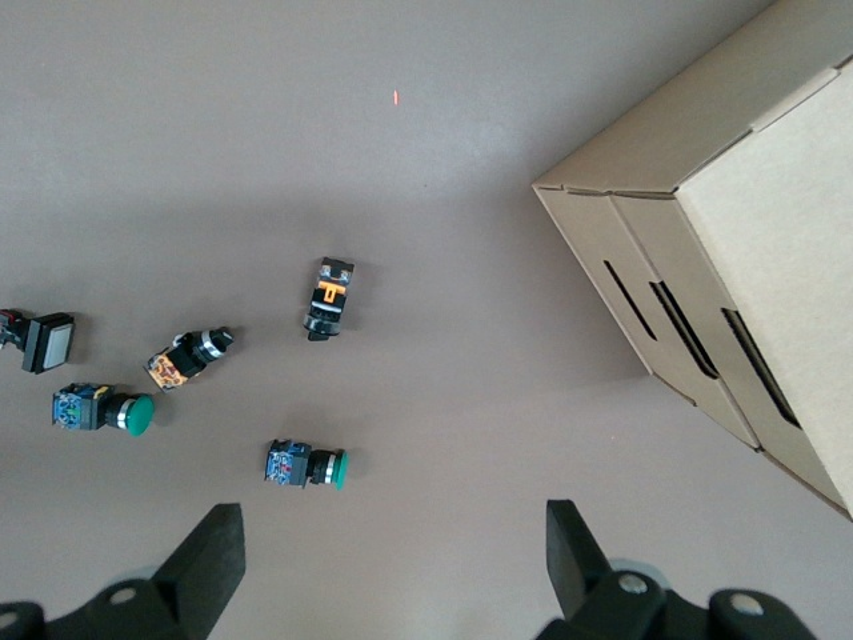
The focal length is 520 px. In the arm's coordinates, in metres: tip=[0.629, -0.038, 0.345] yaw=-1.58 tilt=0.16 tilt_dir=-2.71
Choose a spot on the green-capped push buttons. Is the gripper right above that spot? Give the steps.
Green-capped push buttons: at (305, 466)
Going straight down, the gripper lands at: (390, 292)
Gap right in the image ≈ -0.088 m
Gap up in the image ≈ -0.167 m
Image right, in the arm's axes = (cos(yaw), sin(yaw)) = (cos(-1.58), sin(-1.58)) = (-0.009, -1.000)
Image up, in the arm's axes = (-sin(yaw), cos(yaw)) = (1.000, -0.009)
Move = gap right * image right + gap up * image up = -0.088 * (-0.009, -1.000) + (-0.167) * (1.000, -0.009) = (-0.166, 0.090) m
New position = tip + move = (0.629, -0.038) + (-0.166, 0.090) = (0.463, 0.052) m
Distance to move = sqrt((-0.166)^2 + 0.090^2) = 0.189 m
Lined up (within 0.02 m)? 0.189 >= 0.02, so no
